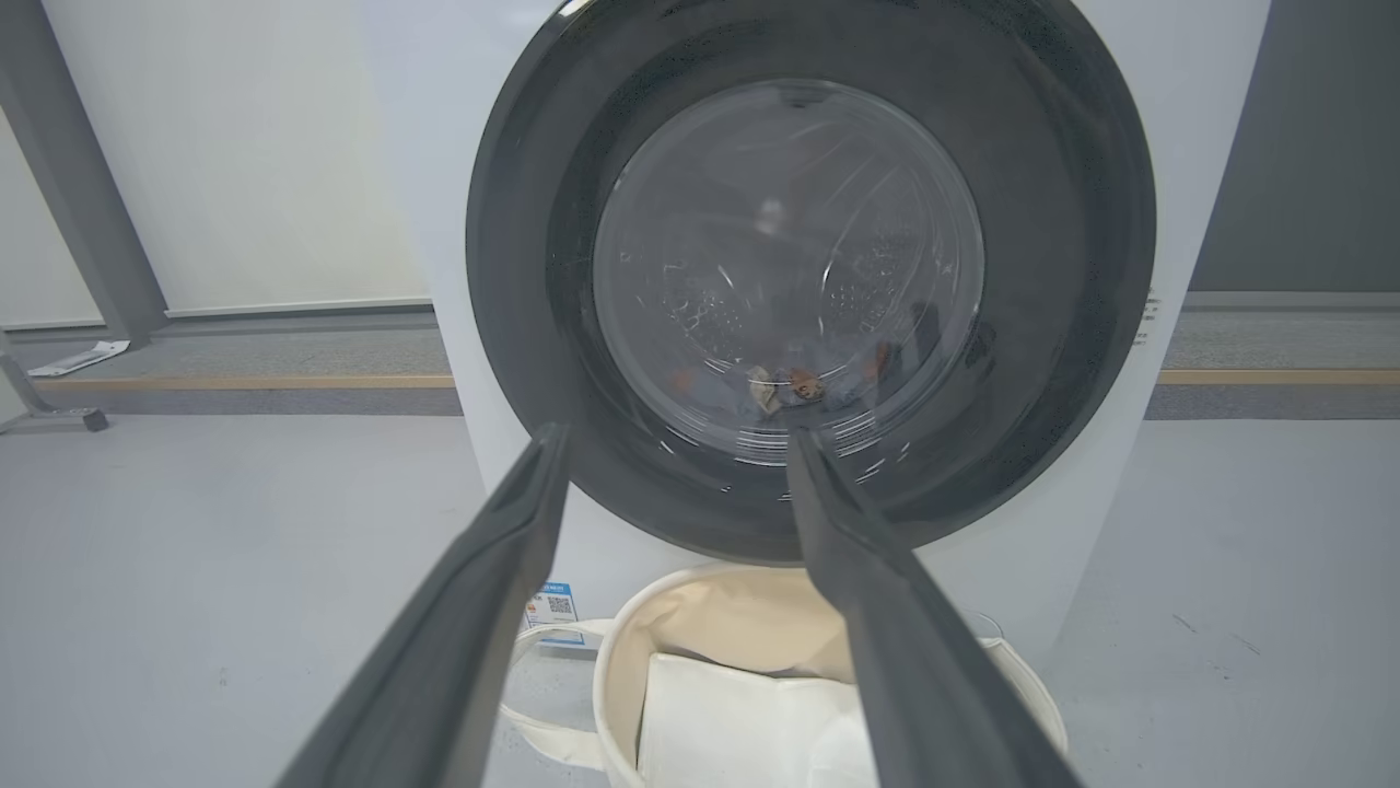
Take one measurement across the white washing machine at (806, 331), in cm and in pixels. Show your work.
Actual size ≈ 59.3 cm
Edge pixels: (443, 331), (1170, 331)
Size in pixels = 1170 - 443 = 727 px
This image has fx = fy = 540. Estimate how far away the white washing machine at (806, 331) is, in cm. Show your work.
Depth = focal length · actual size / size in pixels = 540 · 59.3 / 727 = 44.0 cm
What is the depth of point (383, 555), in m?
0.913
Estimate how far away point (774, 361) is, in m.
0.507
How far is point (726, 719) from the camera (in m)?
0.527
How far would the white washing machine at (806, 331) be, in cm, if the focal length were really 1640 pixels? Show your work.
Depth = focal length · actual size / size in pixels = 1640 · 59.3 / 727 = 133.8 cm
